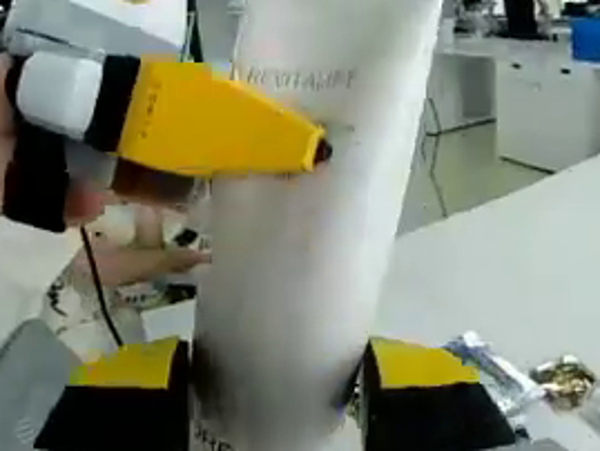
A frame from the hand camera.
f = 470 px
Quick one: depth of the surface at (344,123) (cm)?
9.3 cm.

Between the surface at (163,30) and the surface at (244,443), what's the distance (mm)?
167 mm.

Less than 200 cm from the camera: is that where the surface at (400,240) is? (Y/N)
Y.

